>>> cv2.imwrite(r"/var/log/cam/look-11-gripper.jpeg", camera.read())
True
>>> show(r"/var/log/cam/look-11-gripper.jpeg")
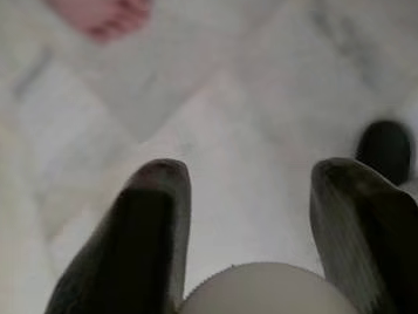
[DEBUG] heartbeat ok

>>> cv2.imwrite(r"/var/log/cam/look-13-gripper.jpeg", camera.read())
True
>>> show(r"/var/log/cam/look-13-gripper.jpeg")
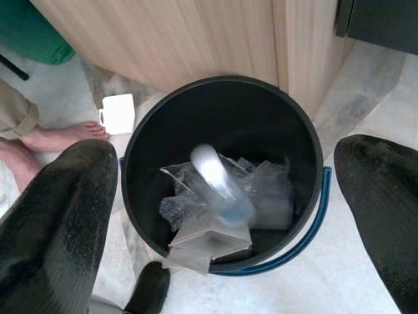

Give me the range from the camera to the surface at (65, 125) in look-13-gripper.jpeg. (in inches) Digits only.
37.4
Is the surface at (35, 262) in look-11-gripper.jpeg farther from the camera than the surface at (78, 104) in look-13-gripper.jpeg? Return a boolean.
False
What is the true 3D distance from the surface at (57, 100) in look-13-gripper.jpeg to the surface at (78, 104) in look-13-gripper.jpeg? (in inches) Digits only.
3.2
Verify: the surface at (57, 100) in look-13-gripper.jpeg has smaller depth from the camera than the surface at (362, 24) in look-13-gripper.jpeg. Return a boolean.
False
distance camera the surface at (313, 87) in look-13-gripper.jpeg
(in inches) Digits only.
24.4
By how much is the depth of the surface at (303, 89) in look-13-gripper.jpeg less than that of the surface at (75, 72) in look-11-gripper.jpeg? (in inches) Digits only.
5.6
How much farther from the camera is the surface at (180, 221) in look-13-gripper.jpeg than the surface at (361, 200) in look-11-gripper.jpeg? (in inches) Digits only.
18.8
